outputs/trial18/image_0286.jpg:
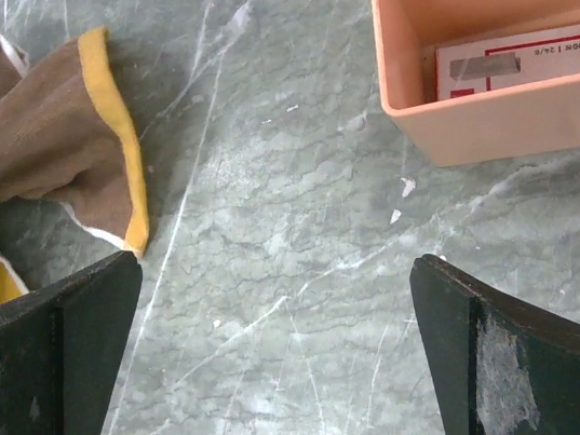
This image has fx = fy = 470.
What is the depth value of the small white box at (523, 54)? 7.7 inches
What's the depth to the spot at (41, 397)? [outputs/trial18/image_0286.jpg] 3.6 inches
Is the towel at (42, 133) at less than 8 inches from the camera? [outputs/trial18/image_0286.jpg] no
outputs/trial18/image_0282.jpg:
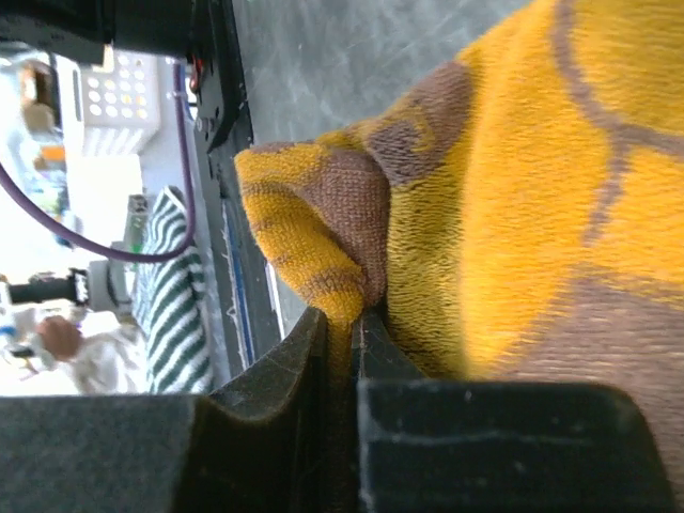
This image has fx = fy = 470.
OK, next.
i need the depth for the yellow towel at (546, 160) 3.5 inches
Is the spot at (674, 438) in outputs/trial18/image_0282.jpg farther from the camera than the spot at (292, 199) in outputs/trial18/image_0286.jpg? no
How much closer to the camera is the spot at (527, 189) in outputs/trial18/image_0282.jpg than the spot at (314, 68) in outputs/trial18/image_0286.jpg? 6.5 inches
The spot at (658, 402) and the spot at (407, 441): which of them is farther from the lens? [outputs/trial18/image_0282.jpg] the spot at (658, 402)
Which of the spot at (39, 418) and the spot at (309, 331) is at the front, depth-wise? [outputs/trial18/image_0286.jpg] the spot at (39, 418)
